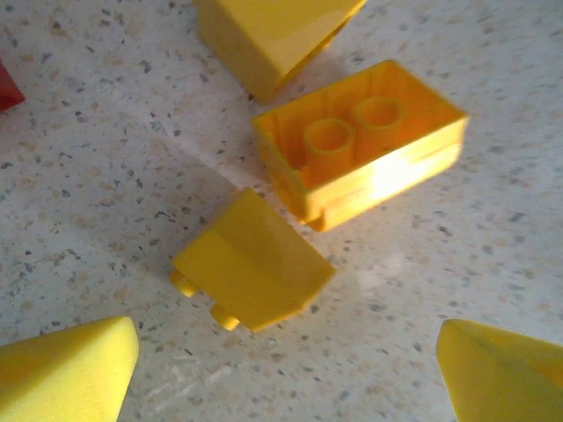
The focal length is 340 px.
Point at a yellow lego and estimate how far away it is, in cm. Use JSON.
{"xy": [345, 147], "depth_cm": 8.6}
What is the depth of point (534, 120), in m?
0.13
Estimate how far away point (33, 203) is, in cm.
9.8
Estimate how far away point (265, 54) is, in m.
0.08
